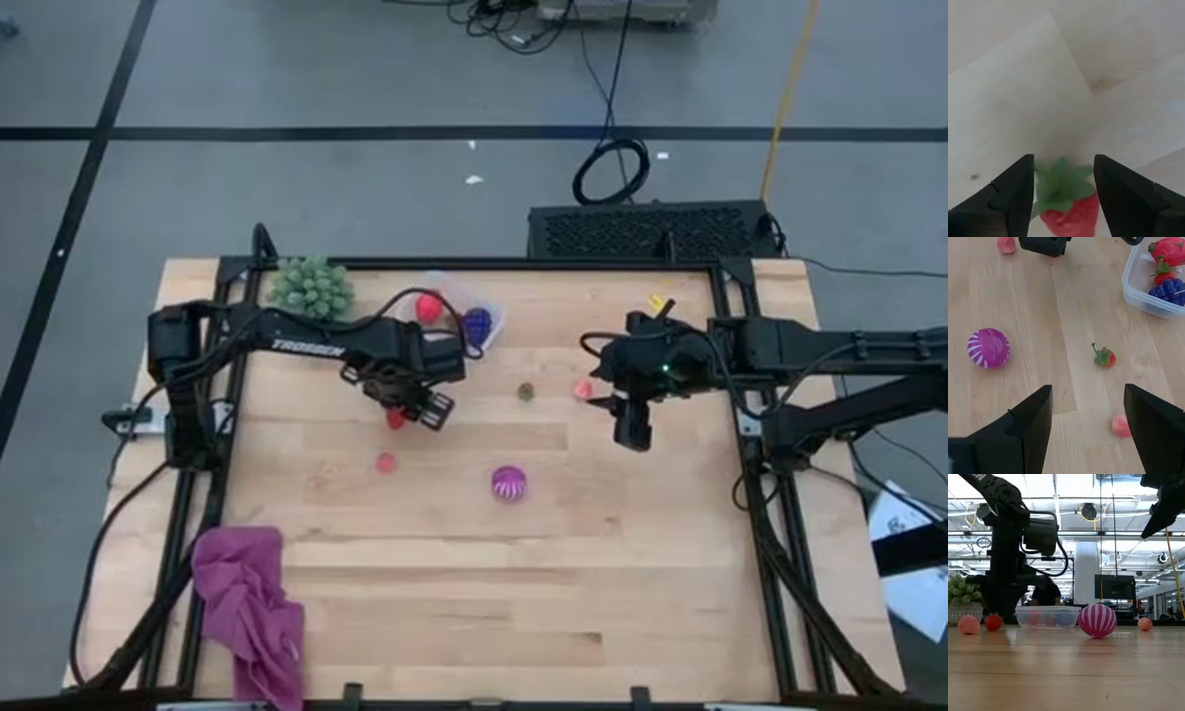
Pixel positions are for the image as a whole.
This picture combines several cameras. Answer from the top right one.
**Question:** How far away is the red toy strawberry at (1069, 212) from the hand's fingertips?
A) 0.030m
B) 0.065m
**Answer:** A)

